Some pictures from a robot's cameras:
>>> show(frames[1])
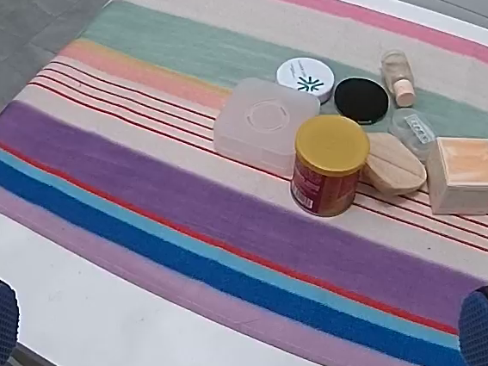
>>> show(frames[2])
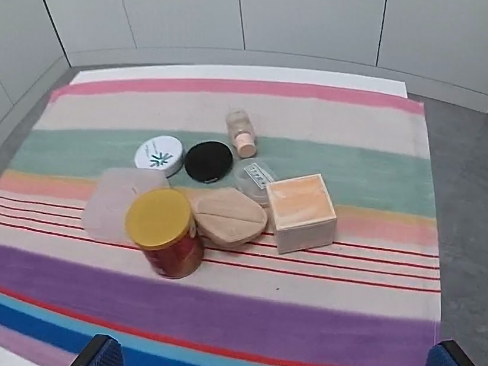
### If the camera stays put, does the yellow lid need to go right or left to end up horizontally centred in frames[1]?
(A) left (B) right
(A)

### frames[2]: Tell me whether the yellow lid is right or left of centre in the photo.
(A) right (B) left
(B)

